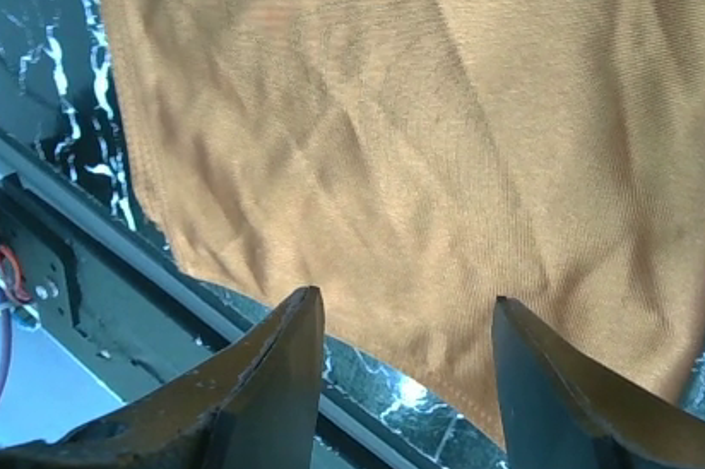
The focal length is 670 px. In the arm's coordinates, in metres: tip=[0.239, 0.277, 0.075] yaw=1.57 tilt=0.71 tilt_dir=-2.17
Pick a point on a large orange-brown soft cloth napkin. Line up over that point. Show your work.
Large orange-brown soft cloth napkin: at (442, 50)
Where the gripper would land: (530, 201)
Gap right in the picture: about -0.030 m
Gap up in the picture: about 0.040 m
Picture right, in the arm's axes = (cos(yaw), sin(yaw)) = (cos(1.57), sin(1.57)) = (0.001, 1.000)
Picture up, in the arm's axes = (-sin(yaw), cos(yaw)) = (-1.000, 0.001)
Move = gap right * picture right + gap up * picture up = -0.030 * (0.001, 1.000) + 0.040 * (-1.000, 0.001) = (-0.040, -0.030) m
Target = tip + move = (0.239, 0.277) + (-0.040, -0.030) = (0.199, 0.247) m
Length of the move = sqrt((-0.040)^2 + (-0.030)^2) = 0.050 m
Lined up already (within 0.02 m)? 0.050 >= 0.02, so no
